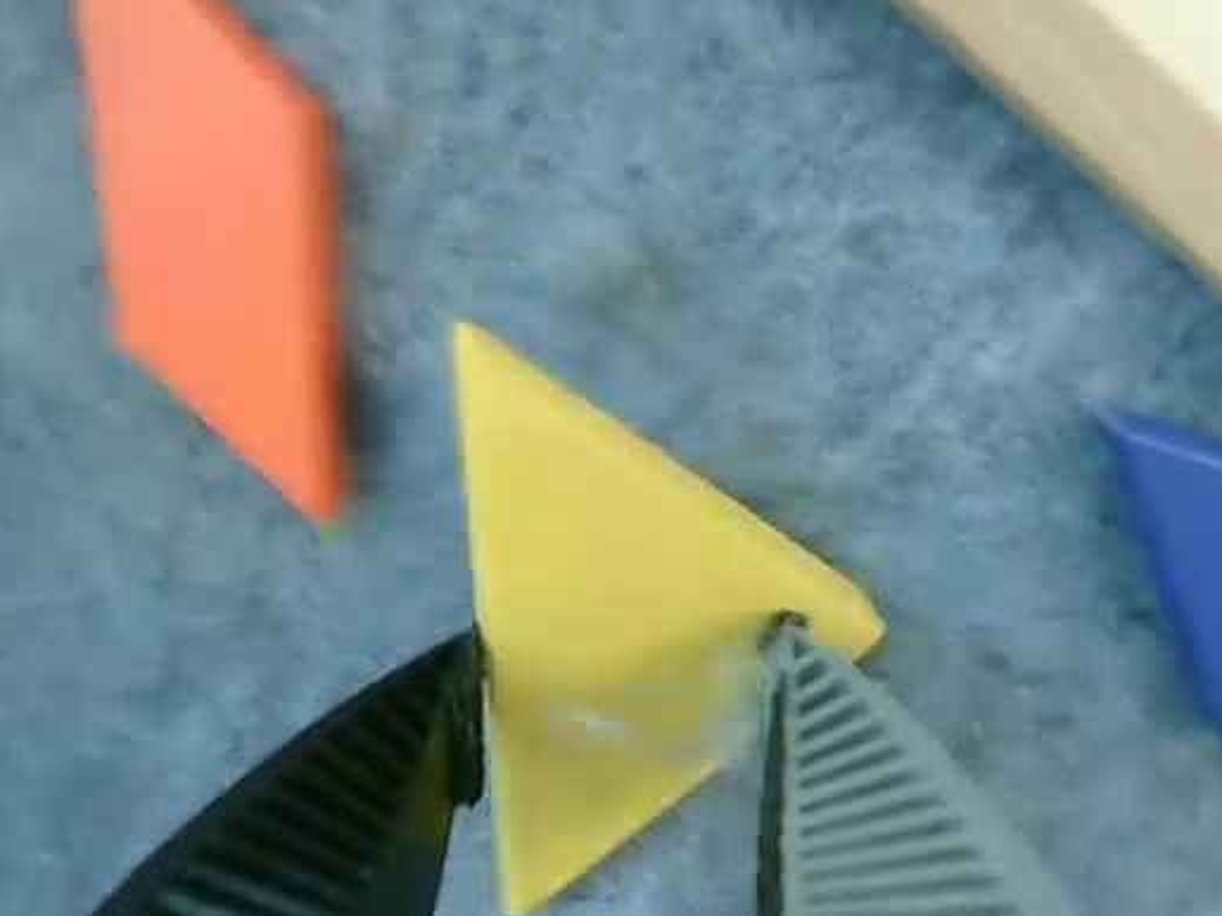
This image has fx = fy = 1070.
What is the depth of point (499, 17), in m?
0.12
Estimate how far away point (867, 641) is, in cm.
13.4
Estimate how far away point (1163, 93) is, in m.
0.11
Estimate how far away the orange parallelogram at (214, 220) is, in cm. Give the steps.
Actual size: about 2.8 cm
Endpoints: (103, 235), (338, 205)
Size in pixels = sqrt((338 - 103)^2 + (235 - 205)^2) = 237 px
Distance from the camera = focal length * actual size / size in pixels = 1070 * 2.8 / 237 = 12.6 cm
